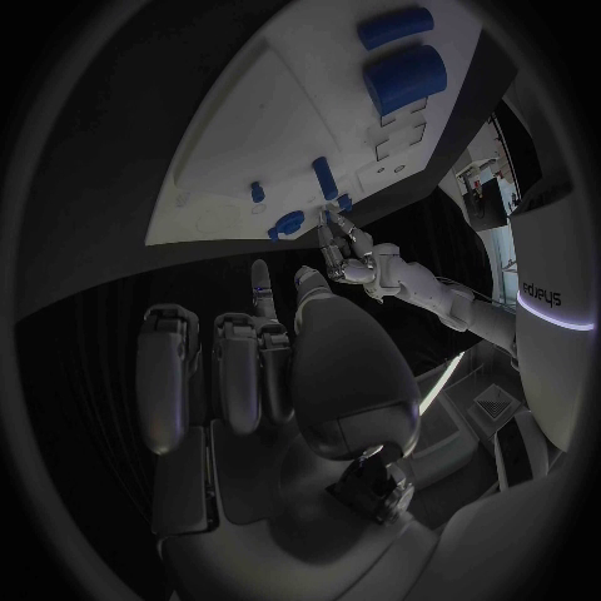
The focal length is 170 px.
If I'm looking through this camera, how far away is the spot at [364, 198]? 38.5 centimeters
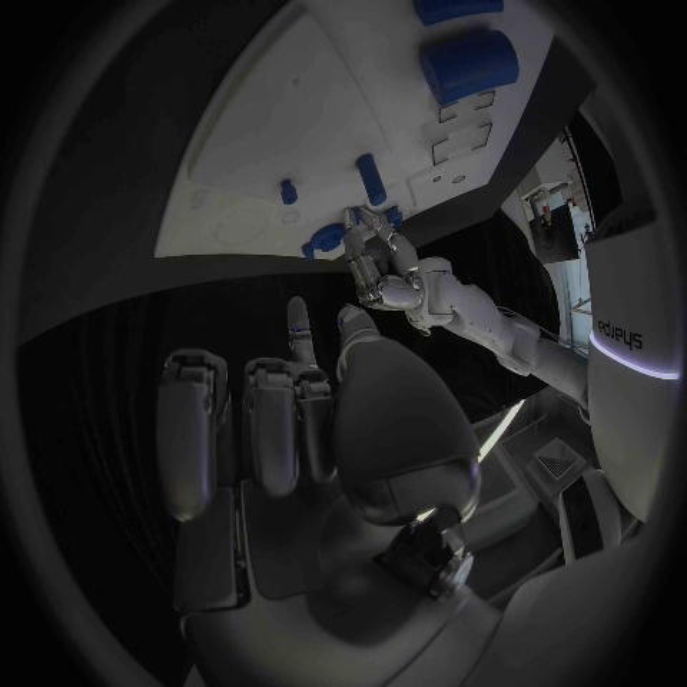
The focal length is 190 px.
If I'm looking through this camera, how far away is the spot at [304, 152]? 11.5 centimeters
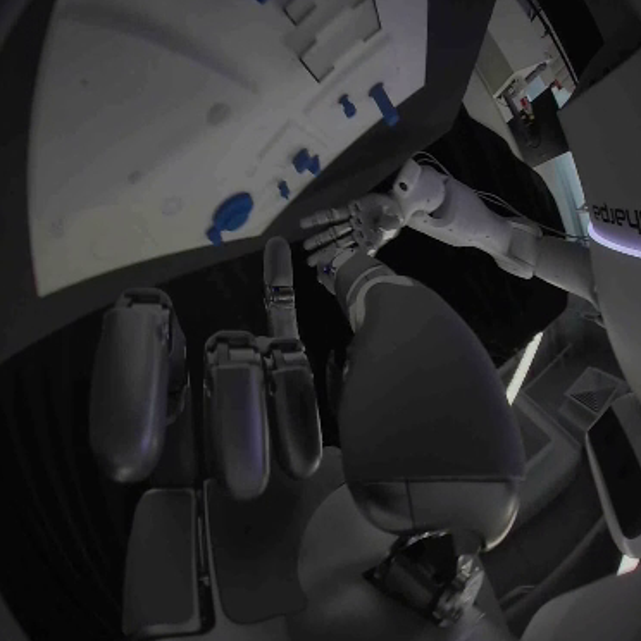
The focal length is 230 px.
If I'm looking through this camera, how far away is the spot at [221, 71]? 11.0 centimeters
